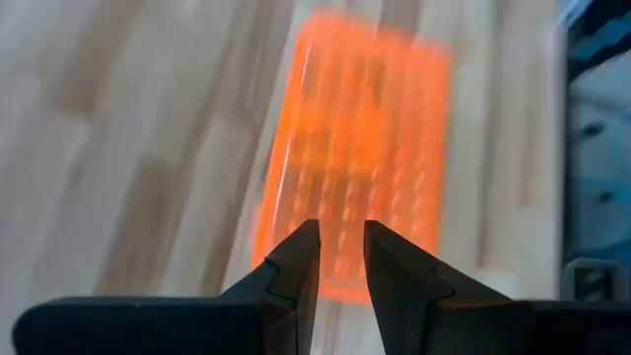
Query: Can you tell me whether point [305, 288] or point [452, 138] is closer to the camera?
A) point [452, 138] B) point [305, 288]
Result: B)
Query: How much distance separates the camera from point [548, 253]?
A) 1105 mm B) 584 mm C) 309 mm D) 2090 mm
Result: C)
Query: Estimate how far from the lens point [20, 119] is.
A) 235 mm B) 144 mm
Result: A)
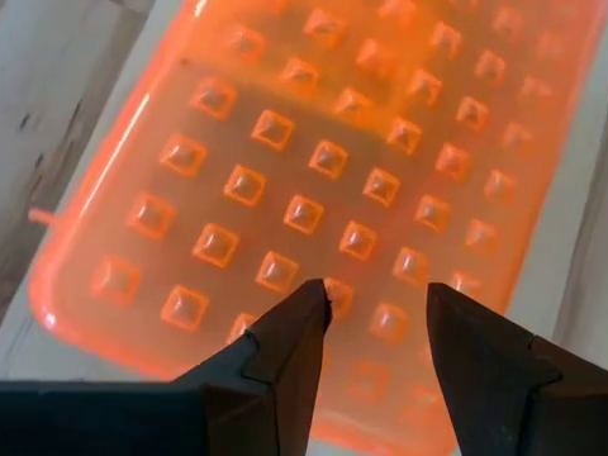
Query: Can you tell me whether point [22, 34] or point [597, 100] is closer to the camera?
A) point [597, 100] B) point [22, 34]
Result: B)
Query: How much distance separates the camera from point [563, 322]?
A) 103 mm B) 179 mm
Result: B)
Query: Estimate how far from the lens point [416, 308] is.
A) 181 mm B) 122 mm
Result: B)
